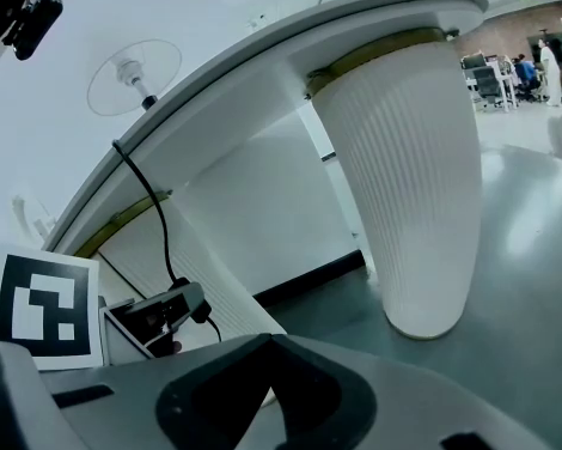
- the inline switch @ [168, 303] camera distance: 133 mm.
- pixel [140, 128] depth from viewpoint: 135 mm.
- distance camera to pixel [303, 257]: 819 mm.
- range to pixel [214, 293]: 407 mm.
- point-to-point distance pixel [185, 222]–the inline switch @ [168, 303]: 359 mm.
